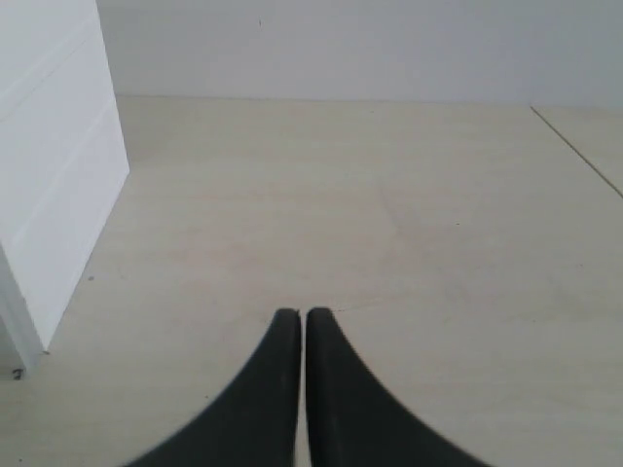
Can you see whether pixel (553, 40) or the cabinet is farther from the camera? Not visible? Then just say unknown.

pixel (553, 40)

Quick one: depth of pixel (99, 412)? Answer in metres. Round it.

0.28

